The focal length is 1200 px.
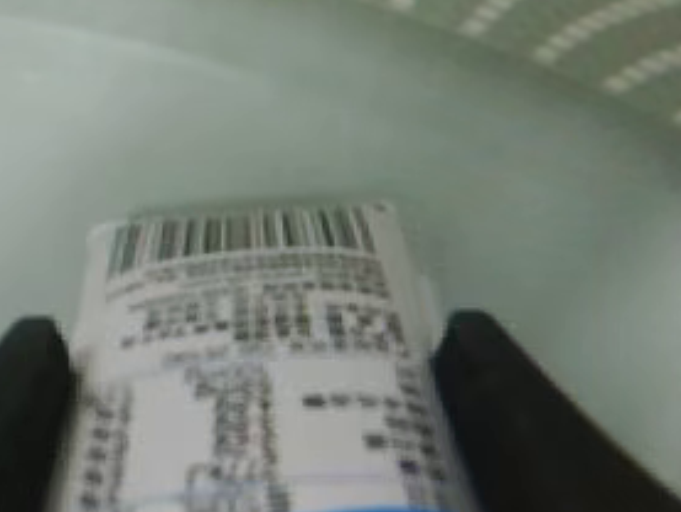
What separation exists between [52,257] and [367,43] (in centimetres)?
5.2

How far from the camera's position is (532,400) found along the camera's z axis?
0.101m

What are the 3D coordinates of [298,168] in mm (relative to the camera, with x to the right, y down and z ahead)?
(-6, -12, 165)

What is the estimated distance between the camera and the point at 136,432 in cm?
10.0

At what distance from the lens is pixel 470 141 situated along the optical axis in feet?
0.545

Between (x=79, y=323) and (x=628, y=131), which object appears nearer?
(x=79, y=323)

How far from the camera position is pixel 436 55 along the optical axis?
0.164m

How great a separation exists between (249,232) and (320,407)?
0.028 meters

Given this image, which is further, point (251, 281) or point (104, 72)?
point (104, 72)

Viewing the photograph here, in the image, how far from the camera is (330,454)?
95mm

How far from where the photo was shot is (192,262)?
0.391ft

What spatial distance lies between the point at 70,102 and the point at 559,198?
69mm

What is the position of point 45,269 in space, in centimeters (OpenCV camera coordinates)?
(-4.1, 0.2, 16.6)

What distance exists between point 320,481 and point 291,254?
32mm

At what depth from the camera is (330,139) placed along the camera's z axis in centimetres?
16.5

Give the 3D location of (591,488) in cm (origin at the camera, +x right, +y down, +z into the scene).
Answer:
(1.8, 1.6, 8.9)

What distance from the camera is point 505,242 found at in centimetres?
16.9

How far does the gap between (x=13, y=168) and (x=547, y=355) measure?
0.079 meters

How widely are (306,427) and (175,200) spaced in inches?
2.89

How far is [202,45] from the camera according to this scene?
0.529 ft
